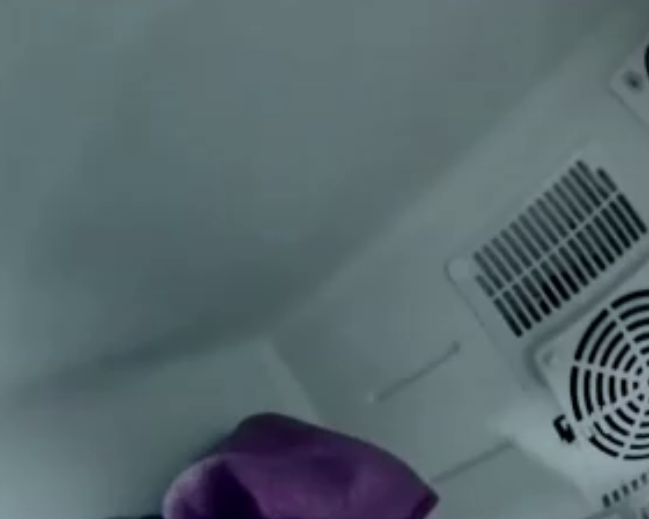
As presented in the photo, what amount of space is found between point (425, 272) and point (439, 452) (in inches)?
3.92

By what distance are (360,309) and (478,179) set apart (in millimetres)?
93

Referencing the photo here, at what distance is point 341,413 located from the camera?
0.680ft

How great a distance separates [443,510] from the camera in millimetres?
180

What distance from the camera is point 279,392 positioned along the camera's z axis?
0.213 metres

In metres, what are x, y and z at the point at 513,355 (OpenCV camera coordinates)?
(0.099, 0.044, 0.180)

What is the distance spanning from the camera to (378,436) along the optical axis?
199 millimetres

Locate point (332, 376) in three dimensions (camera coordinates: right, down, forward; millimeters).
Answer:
(7, 70, 212)

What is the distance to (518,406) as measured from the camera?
0.175 meters

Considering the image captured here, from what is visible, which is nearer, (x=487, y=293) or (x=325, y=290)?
(x=487, y=293)

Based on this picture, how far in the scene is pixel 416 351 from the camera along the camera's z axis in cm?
19.7

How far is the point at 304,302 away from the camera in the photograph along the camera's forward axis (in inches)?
8.56

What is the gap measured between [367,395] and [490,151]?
0.146m

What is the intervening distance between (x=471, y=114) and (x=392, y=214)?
0.062m

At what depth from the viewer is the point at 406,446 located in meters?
0.193
